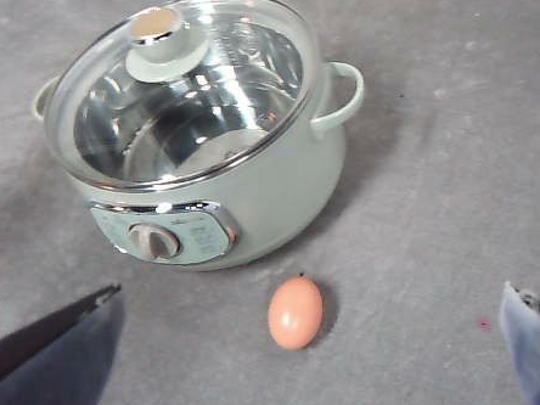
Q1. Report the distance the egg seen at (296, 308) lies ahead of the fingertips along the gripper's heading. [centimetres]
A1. 24.5 cm

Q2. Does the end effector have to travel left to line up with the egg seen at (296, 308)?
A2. yes

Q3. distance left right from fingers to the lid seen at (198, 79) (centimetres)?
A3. 11.8 cm left

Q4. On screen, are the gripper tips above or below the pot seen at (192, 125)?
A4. below

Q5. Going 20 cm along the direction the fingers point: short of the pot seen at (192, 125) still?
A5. yes

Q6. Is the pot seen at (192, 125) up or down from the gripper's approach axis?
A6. down

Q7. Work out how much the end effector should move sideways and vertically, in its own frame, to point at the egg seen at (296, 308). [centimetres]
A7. 2.2 cm left, 16.2 cm down

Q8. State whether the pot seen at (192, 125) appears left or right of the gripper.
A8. left

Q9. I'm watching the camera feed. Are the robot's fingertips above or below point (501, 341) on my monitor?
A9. above

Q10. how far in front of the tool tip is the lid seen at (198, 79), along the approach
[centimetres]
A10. 40.2 cm

